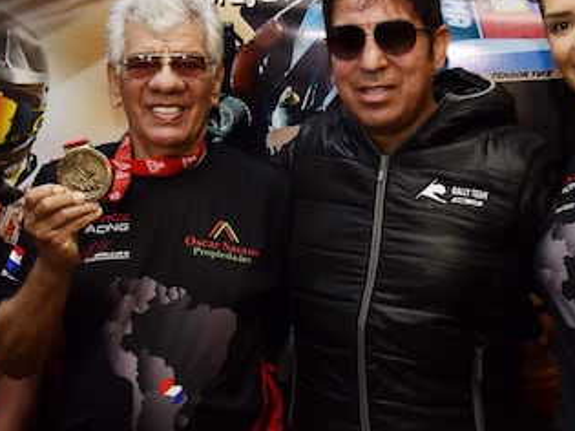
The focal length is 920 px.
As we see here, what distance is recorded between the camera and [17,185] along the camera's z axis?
2770 mm

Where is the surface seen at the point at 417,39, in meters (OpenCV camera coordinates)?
(0.28, -0.38, 1.99)

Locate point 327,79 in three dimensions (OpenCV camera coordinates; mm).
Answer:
(121, -401, 2758)

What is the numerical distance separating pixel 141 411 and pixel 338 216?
583mm

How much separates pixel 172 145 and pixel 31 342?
522 millimetres

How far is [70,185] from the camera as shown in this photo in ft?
6.29

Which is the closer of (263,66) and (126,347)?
(126,347)

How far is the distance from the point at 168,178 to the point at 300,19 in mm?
904

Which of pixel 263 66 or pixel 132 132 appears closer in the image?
pixel 132 132

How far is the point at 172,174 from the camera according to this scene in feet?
6.86

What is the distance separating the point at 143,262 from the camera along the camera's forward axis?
2.01m

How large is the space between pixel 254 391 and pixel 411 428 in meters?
0.35

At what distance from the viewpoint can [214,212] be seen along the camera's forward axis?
205 cm

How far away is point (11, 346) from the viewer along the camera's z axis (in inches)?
78.1

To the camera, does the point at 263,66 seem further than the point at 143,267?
Yes

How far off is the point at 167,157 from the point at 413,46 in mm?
598

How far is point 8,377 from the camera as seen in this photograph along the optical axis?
213cm

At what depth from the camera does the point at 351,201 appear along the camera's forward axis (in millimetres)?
1984

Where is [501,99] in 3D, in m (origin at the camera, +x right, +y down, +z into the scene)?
(0.48, -0.26, 2.06)

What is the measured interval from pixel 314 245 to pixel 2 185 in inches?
46.5

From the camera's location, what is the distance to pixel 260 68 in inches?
109
